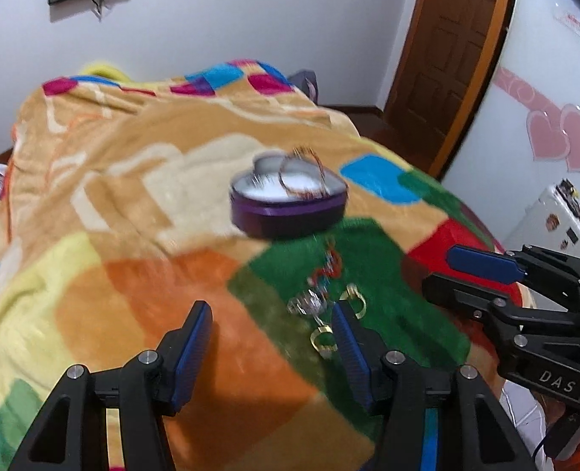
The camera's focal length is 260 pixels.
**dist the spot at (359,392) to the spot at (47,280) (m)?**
roughly 0.206 metres

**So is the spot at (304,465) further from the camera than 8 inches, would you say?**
No

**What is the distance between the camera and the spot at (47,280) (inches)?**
Maybe 5.0 inches.

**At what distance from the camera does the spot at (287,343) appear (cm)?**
It's 14.9 centimetres away.

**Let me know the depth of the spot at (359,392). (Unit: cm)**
About 7.2 centimetres.

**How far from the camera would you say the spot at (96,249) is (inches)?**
Maybe 5.6 inches.

